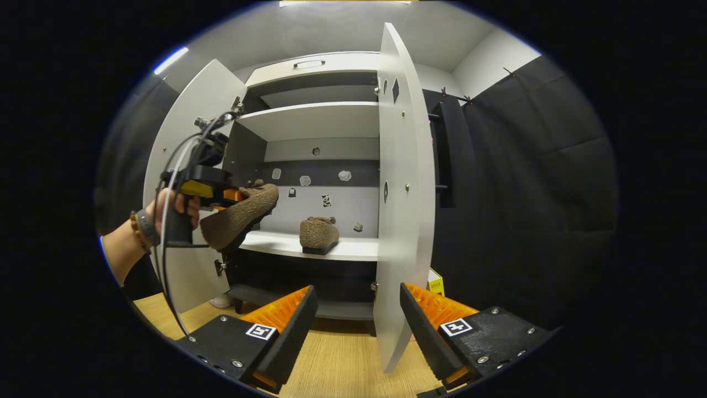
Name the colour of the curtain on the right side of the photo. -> Black
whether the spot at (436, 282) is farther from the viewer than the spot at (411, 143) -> yes
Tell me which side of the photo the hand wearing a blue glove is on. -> It's on the left, but the hand is bare.
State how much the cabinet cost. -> The photo can't show what the cabinet cost.
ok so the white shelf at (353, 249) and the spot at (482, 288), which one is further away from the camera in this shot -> the spot at (482, 288)
